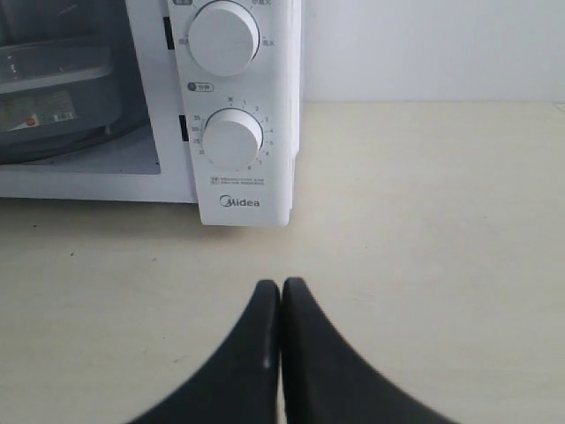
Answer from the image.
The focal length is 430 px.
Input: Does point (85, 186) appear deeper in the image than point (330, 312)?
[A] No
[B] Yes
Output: [B] Yes
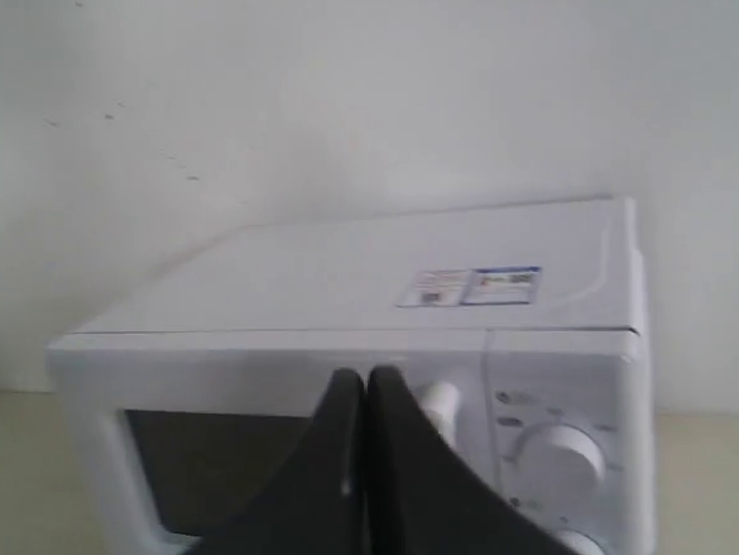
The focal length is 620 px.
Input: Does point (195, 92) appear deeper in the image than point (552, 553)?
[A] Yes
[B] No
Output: [A] Yes
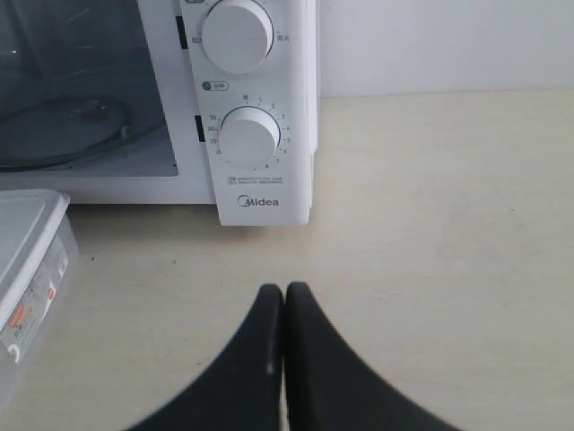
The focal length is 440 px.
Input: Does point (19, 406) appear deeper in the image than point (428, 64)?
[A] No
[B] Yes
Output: [A] No
